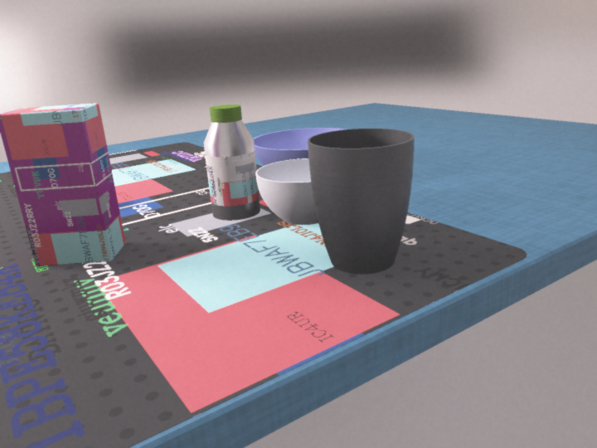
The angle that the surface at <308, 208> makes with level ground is 64 deg.
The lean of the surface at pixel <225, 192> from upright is 0 deg.
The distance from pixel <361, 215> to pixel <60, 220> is 24.1 cm.
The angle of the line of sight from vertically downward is 70 deg.
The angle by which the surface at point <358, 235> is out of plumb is 10 deg.
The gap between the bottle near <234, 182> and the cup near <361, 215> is 11.4 cm.
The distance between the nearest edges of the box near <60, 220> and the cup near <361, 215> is 16.9 cm.
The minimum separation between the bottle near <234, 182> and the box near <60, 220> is 9.1 cm.
